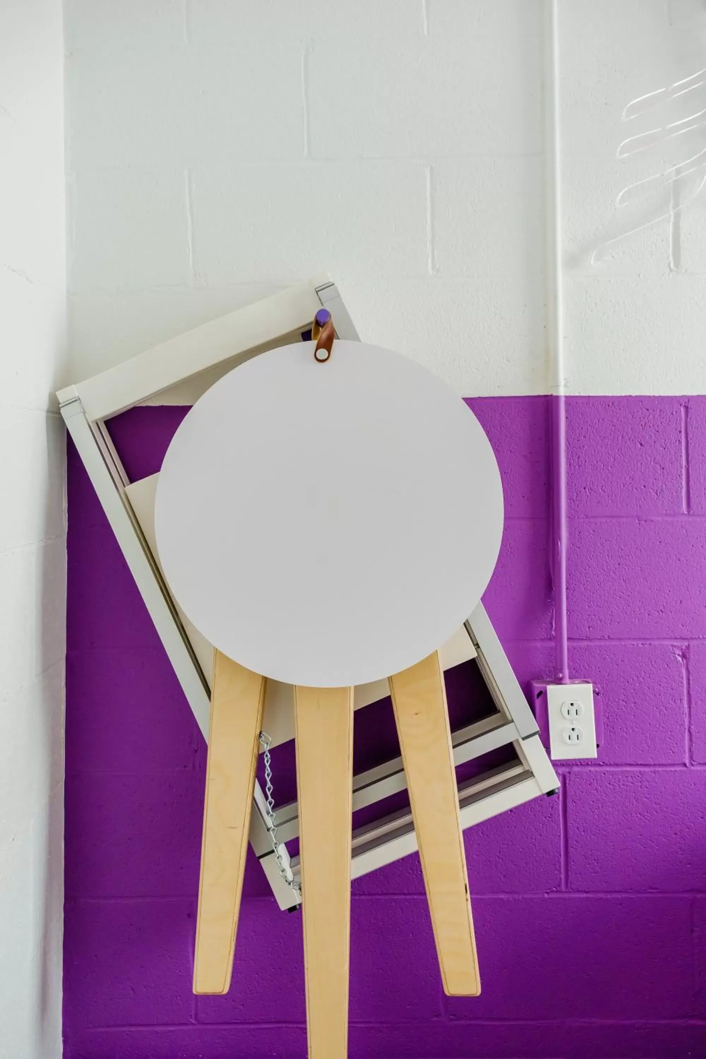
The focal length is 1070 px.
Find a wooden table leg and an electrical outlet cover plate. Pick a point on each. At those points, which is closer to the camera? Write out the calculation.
Wooden table leg: pixel (437, 820), depth ≈ 147.3 cm
Electrical outlet cover plate: pixel (567, 719), depth ≈ 169.6 cm
Compare the depths: 147.3 < 169.6
Closer to the camera: wooden table leg
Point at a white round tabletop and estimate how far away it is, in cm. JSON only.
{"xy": [329, 514], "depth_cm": 145.9}
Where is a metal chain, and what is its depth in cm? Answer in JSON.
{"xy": [272, 821], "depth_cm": 158.4}
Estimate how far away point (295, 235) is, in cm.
169.6
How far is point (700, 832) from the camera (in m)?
1.716
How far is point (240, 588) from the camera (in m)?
1.461
